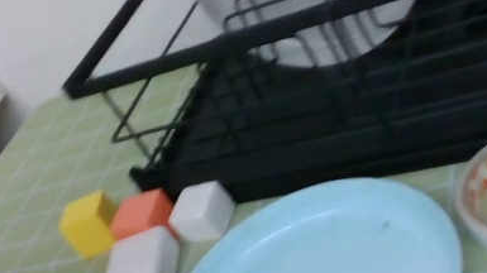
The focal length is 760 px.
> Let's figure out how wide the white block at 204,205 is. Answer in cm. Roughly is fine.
Looks like 4 cm.
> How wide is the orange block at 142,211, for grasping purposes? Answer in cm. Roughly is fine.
Close to 4 cm.
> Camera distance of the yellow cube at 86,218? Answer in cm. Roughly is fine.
It's 58 cm away.
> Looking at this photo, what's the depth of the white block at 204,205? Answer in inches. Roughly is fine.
Estimated at 21 in.
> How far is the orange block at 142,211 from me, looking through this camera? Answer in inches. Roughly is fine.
Its depth is about 22 in.
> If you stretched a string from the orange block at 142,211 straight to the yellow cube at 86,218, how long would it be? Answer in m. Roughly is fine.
I'd say 0.06 m.
